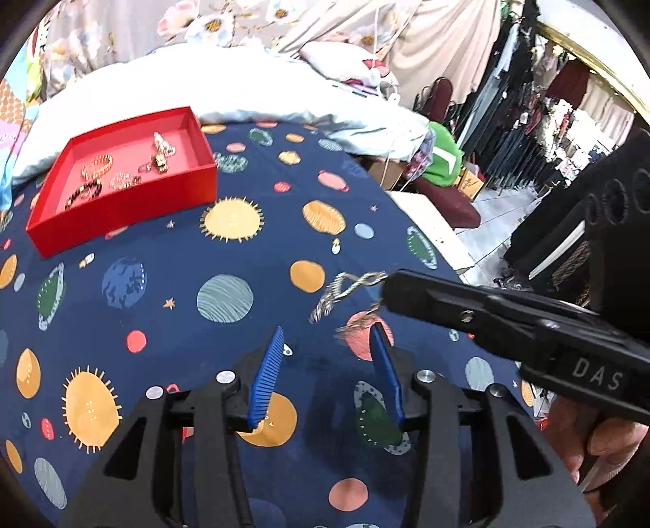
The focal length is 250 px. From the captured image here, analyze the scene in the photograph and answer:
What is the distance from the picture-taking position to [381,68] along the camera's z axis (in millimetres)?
864

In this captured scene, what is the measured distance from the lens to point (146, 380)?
136 millimetres

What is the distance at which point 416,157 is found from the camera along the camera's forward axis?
84.6 centimetres

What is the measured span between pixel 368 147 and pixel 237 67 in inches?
24.36

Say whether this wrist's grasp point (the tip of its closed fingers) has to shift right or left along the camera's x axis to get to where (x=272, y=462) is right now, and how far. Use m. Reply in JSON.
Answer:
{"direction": "left", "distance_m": 0.037}

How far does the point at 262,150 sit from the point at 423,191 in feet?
3.176

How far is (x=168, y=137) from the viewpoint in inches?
12.91

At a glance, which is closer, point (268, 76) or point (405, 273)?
point (405, 273)

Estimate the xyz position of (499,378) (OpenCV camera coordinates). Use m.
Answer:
(0.209, 0.137, 0.223)

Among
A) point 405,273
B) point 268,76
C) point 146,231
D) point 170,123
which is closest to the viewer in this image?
point 405,273

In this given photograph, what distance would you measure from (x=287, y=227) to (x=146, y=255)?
0.509 feet

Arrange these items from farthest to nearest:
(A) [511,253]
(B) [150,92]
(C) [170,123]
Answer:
(A) [511,253]
(B) [150,92]
(C) [170,123]

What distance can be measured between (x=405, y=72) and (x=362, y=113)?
840mm

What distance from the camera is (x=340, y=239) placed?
11.20 inches

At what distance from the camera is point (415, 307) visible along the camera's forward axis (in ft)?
0.317

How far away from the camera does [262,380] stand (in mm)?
83

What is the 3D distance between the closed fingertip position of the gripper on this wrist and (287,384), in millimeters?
75

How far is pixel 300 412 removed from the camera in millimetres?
160

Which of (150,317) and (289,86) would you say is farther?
(289,86)

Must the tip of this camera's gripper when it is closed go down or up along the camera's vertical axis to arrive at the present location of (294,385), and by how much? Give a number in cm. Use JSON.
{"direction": "down", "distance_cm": 5.7}

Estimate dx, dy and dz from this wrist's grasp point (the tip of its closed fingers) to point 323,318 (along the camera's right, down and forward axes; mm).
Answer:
(-2, 13, 84)

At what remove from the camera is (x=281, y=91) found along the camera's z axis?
52.8 centimetres

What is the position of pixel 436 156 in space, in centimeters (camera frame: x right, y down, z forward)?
(56.9, -54.8, 110.0)

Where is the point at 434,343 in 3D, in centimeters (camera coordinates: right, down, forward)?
(11.2, 8.1, 23.0)

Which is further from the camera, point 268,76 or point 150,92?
point 268,76

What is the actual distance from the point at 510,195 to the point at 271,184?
4990 mm

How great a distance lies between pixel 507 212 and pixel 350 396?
3876 mm
